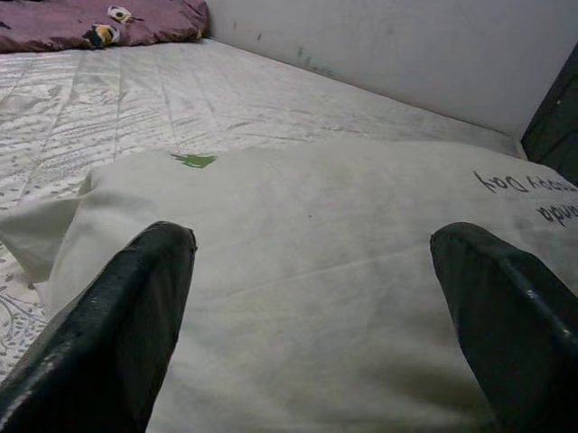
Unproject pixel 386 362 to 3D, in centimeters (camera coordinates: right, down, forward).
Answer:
(4.8, 7.4, 18.2)

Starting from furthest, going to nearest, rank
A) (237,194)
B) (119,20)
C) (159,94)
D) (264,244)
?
(119,20), (159,94), (237,194), (264,244)

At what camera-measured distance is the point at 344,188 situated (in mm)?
275

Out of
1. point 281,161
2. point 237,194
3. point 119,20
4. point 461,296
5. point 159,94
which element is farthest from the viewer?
point 119,20

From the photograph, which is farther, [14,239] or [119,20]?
[119,20]

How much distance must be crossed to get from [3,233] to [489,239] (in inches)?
15.21

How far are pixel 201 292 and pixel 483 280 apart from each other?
0.147 meters

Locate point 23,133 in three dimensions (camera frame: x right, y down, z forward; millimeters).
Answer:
(-413, -123, 566)

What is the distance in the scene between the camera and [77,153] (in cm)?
54.9

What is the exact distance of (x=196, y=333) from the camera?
17.8 centimetres

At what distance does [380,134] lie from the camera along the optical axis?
94.3cm

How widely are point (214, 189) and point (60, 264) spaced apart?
14.5 centimetres

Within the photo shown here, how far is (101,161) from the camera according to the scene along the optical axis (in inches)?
21.55

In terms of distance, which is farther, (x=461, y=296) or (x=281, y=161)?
(x=281, y=161)

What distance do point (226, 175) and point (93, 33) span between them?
3.486ft

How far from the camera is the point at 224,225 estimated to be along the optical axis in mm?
233

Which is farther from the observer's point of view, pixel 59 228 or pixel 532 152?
pixel 532 152

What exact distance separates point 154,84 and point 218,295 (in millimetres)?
843

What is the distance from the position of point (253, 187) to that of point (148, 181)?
0.285 ft

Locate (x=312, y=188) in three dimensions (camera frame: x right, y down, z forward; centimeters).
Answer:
(1.6, -1.8, 27.0)

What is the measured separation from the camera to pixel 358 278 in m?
0.209

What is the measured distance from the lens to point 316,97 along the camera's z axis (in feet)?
3.672

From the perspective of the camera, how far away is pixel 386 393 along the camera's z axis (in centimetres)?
17.4
